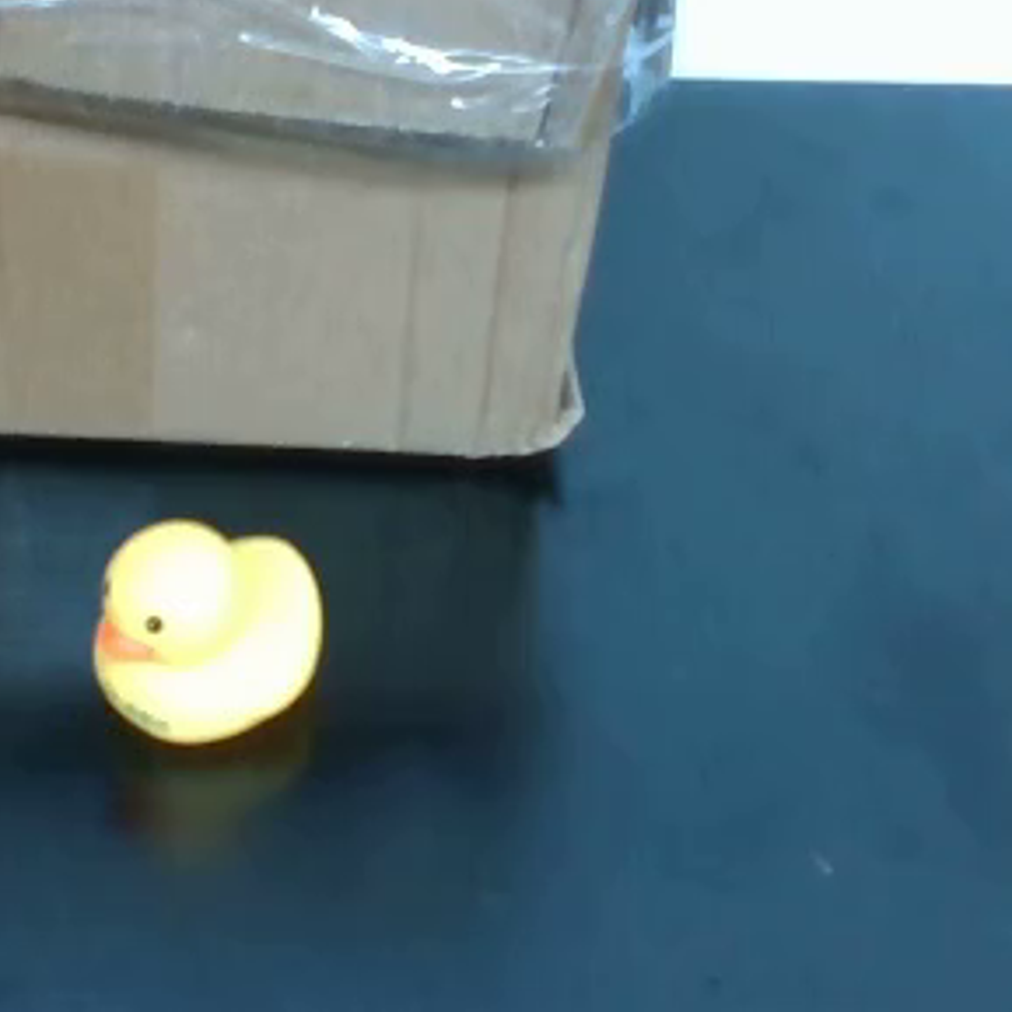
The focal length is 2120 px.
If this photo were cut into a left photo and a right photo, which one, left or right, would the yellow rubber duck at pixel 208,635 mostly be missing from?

Right.

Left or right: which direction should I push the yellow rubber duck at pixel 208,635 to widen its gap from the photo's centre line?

Left.

